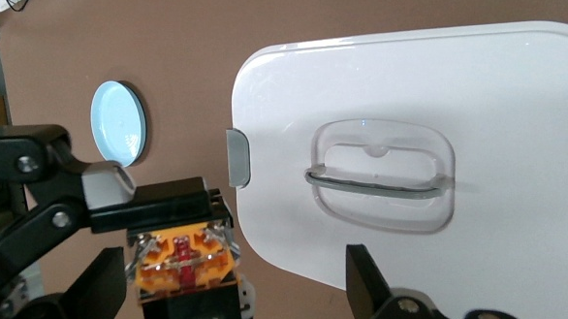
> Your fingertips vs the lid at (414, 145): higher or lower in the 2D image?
Lower.
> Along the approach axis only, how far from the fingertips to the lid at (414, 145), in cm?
14.5 cm.
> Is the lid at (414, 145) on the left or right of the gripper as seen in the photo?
Right.
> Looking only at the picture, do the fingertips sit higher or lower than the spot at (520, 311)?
Higher.
